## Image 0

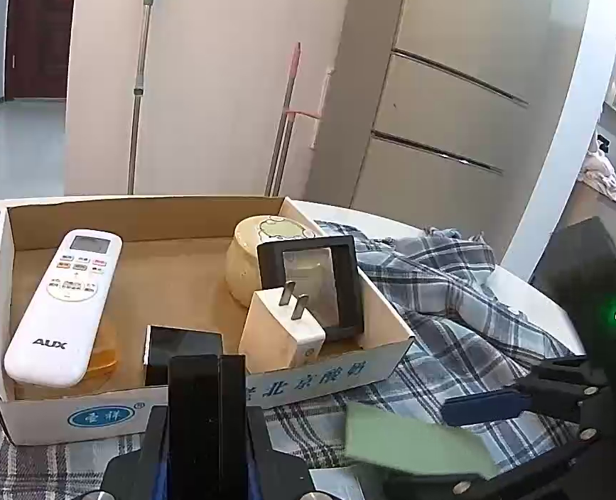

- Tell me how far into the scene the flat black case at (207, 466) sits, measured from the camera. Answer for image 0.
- Roughly 0.088 m
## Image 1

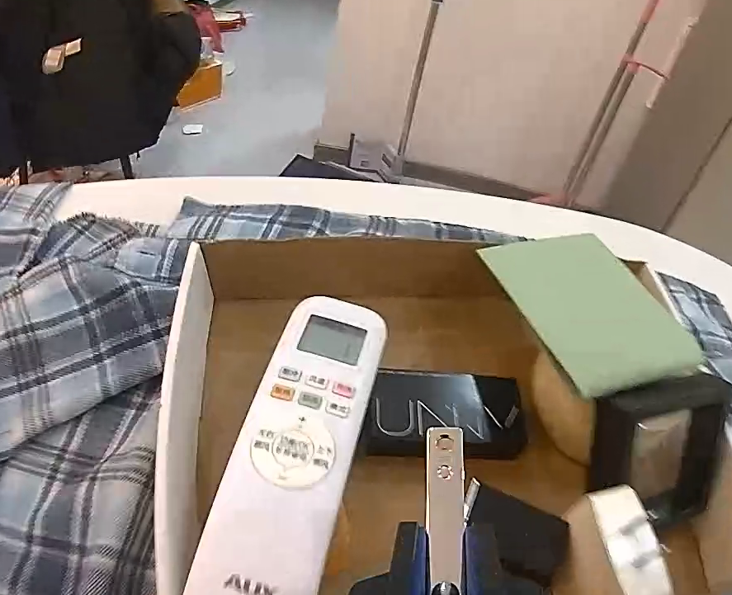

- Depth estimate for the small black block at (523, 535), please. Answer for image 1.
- Roughly 0.158 m
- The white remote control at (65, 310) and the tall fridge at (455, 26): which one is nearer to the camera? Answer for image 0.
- The white remote control
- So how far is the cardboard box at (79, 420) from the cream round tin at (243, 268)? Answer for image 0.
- Roughly 0.156 m
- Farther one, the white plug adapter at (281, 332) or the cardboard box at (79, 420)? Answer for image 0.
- The white plug adapter
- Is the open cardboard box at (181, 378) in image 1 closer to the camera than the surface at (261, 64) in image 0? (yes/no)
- Yes
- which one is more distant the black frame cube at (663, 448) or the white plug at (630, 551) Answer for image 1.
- The black frame cube
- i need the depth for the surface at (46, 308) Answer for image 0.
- Roughly 0.193 m
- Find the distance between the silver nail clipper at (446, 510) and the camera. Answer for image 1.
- Roughly 0.119 m
